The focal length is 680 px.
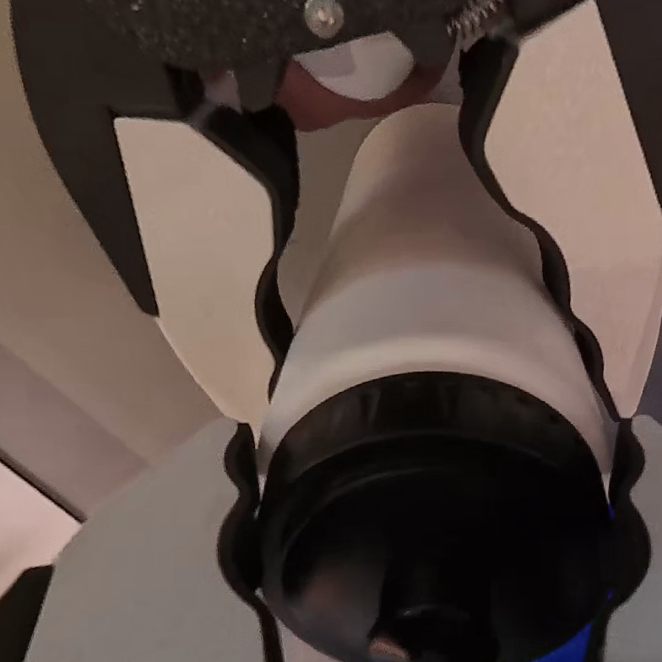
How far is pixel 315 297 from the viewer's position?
158mm

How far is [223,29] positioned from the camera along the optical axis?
0.400ft

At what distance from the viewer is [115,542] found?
0.095 meters

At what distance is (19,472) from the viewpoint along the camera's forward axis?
1.293ft

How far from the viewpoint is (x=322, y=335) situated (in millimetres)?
134

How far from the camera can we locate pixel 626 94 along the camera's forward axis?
4.73 inches

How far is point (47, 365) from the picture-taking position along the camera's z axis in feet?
1.172
